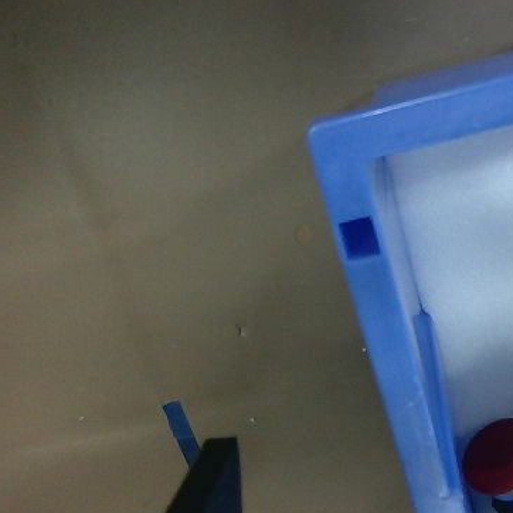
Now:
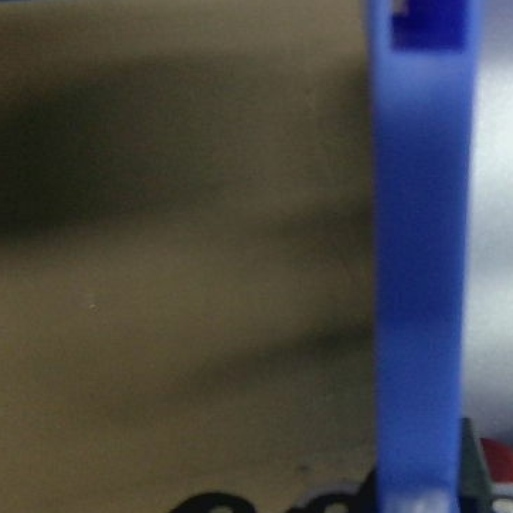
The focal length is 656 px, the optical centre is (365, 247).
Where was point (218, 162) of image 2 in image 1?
out of view
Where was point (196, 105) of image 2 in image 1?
out of view
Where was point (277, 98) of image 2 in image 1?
out of view
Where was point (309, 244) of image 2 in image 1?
out of view
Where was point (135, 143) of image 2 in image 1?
out of view
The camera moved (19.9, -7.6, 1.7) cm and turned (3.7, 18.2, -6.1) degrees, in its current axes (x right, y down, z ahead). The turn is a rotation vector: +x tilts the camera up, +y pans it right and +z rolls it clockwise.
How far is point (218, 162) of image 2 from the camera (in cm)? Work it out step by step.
Match in image 1: out of view, so can't triangulate
Depth ~ 28.5 cm
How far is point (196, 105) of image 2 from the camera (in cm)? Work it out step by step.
Match in image 1: out of view, so can't triangulate
Depth ~ 27.6 cm
